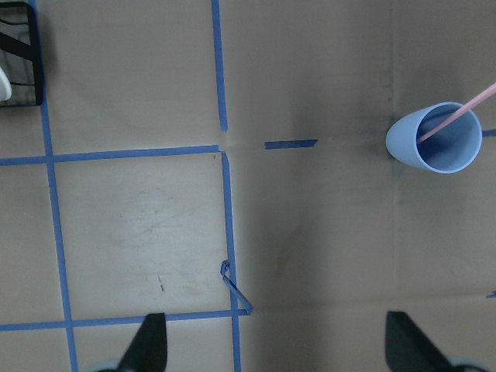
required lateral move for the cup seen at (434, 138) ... right
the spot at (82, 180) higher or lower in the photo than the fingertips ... higher
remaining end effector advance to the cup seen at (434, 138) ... 32.7cm
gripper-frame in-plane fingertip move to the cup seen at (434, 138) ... 23.3cm right, 8.9cm up
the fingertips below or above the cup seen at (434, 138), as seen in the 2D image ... below
